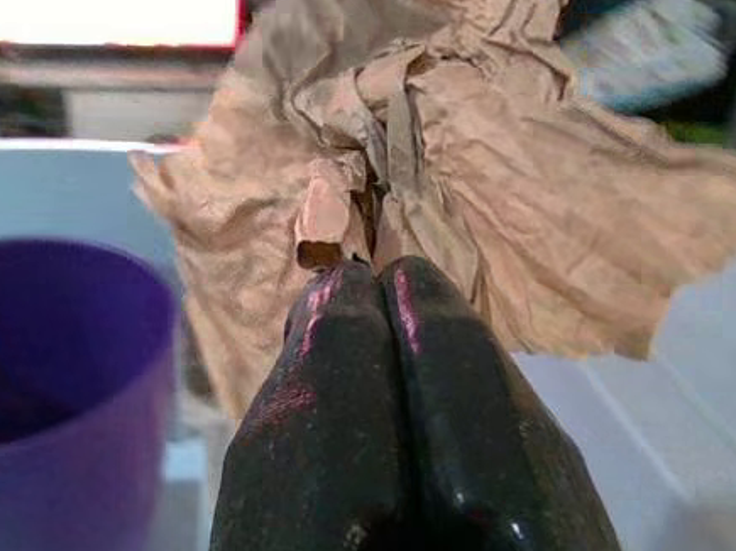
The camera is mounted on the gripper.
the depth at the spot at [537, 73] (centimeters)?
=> 14.6 cm.
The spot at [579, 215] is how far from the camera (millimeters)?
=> 133 mm.
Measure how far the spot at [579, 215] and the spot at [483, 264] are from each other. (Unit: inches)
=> 0.8 in.
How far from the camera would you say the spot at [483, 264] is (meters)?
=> 0.132 m.
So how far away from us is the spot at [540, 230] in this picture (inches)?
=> 5.2 in.
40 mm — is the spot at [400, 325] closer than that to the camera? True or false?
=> False.
